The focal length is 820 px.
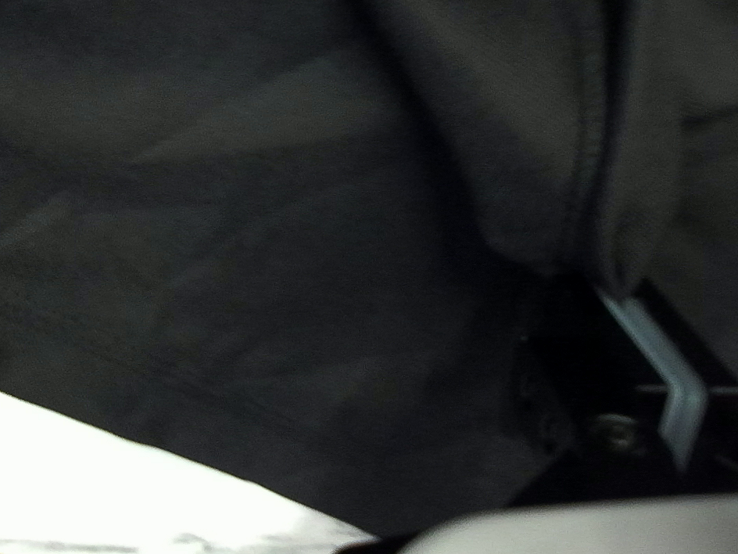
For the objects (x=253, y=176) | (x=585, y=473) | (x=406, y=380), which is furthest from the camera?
(x=406, y=380)

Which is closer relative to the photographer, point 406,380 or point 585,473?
point 585,473

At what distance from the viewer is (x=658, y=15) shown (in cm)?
16.5

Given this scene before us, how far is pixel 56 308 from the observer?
17.9cm

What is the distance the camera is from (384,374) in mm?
213

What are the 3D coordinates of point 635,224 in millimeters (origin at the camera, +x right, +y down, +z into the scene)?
(49, -10, 163)

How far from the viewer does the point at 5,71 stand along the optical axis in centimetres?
14.9

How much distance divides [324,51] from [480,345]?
8.8cm

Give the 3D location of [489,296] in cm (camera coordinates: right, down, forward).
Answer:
(2.9, 0.5, 20.8)

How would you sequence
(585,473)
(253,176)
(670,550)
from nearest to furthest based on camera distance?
(670,550) < (585,473) < (253,176)

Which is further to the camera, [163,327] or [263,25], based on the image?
[163,327]

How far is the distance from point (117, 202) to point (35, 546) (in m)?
0.117

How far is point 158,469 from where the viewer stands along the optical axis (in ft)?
0.717

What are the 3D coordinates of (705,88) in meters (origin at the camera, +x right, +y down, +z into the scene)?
(0.067, -0.038, 0.179)

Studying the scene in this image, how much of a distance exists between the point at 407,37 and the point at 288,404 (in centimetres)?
9.9

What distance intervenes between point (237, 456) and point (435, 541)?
0.146 metres

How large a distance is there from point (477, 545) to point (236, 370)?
130 mm

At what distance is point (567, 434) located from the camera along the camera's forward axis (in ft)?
0.424

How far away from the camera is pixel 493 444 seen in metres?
0.238

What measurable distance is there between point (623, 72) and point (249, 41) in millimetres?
69

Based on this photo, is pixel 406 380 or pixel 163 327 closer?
pixel 163 327

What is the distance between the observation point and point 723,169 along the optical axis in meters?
0.191

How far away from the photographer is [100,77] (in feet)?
0.505
